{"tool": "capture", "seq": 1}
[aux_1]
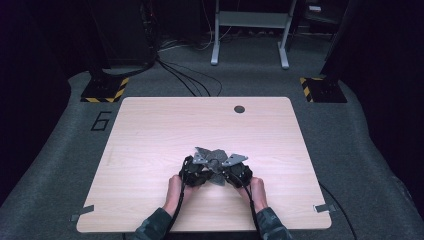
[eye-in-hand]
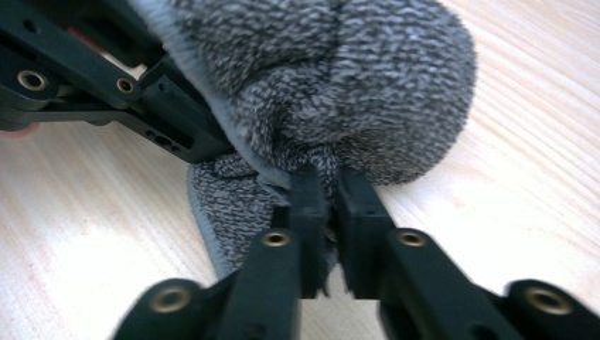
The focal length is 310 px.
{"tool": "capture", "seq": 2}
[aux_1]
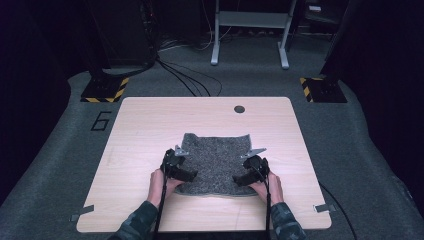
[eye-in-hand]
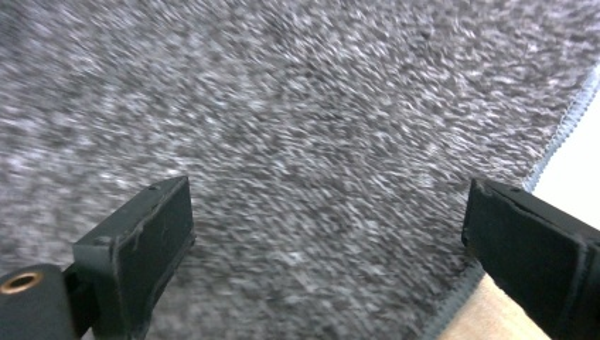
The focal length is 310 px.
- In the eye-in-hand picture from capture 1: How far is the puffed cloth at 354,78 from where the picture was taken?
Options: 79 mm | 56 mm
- 79 mm
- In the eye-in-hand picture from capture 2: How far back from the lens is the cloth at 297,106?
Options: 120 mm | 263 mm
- 120 mm
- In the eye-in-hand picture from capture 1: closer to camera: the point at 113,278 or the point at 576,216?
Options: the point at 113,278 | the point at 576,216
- the point at 113,278
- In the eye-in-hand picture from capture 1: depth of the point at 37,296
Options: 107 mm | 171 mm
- 107 mm
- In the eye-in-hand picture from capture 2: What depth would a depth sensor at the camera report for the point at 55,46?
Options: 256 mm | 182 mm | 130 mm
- 130 mm
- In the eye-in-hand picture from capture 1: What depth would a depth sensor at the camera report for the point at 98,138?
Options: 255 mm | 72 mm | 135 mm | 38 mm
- 135 mm
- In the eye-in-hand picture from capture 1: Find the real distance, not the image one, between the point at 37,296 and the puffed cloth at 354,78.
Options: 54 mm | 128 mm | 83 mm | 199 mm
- 128 mm
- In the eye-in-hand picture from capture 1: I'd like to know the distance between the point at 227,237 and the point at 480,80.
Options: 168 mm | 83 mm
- 168 mm
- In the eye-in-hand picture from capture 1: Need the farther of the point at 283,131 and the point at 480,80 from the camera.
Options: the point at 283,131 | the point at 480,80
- the point at 480,80
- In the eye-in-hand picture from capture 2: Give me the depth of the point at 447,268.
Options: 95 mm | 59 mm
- 95 mm
